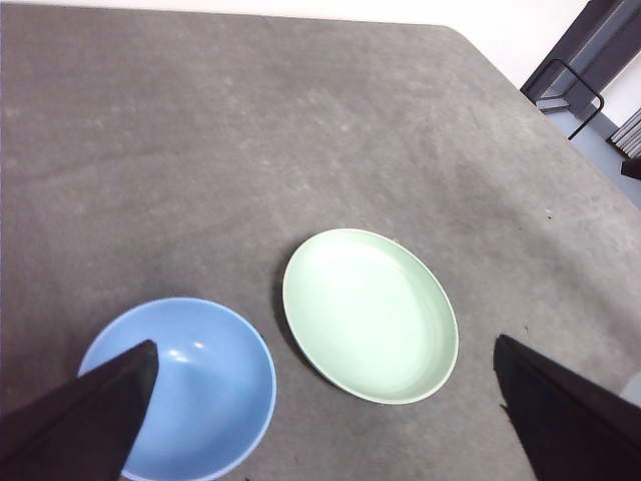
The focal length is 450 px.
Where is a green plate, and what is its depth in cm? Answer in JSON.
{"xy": [371, 315], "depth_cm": 49.1}
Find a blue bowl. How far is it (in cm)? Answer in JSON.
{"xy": [210, 411], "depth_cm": 36.5}
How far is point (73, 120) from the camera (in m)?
0.503
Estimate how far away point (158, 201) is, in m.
0.481
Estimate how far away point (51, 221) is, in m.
0.422
